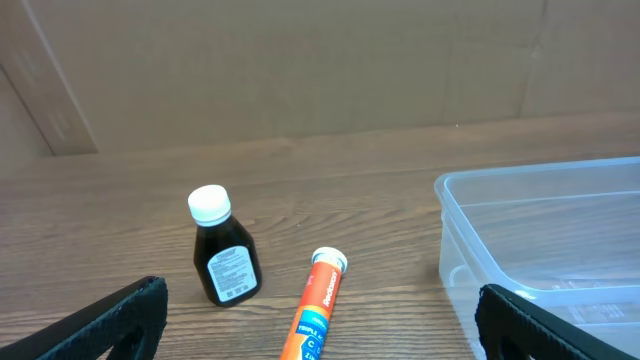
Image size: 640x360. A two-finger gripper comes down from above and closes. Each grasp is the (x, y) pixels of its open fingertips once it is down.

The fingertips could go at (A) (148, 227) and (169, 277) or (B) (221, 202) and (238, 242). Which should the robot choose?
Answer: B

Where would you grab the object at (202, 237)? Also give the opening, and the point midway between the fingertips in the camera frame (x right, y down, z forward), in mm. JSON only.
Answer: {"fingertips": [[178, 236], [252, 222]], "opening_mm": 60, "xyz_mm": [-86, 39, 264]}

